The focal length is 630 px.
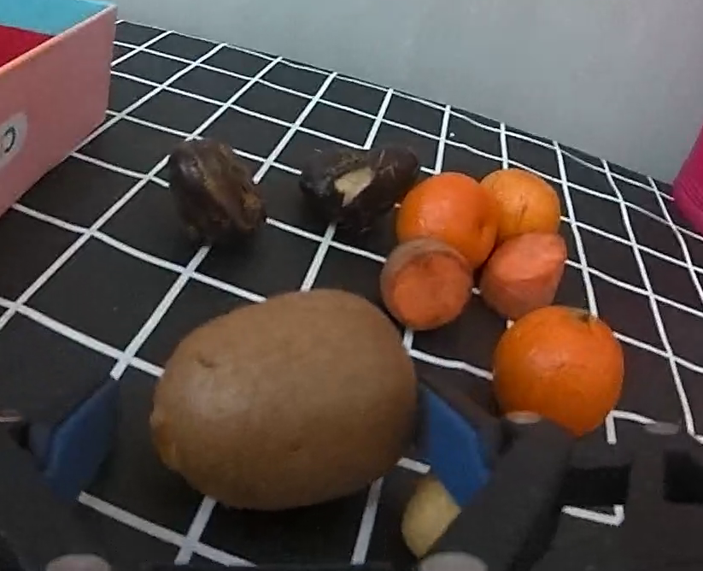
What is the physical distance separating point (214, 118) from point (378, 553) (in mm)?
233

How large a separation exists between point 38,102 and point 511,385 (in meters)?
0.185

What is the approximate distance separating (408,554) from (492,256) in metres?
0.132

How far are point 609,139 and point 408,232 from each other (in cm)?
28.0

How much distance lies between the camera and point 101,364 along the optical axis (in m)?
0.169

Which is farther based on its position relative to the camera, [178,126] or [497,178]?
[178,126]

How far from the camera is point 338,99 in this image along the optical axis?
37.3 cm

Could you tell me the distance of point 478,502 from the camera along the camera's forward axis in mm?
74

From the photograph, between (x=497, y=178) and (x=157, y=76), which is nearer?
(x=497, y=178)

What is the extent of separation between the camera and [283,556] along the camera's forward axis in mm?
141

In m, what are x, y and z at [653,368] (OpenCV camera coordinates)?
(0.124, 0.035, 0.240)

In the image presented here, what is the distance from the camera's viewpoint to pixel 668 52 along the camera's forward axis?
1.303 ft

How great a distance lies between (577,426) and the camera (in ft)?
0.596

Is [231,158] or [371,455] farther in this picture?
[231,158]

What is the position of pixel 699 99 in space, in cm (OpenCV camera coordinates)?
(26.3, -13.0, 41.0)

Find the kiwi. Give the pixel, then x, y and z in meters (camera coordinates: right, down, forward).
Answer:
[284, 398], at (-0.013, 0.023, 0.125)

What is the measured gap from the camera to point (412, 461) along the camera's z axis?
0.174 m

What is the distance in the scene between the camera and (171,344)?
0.184 metres
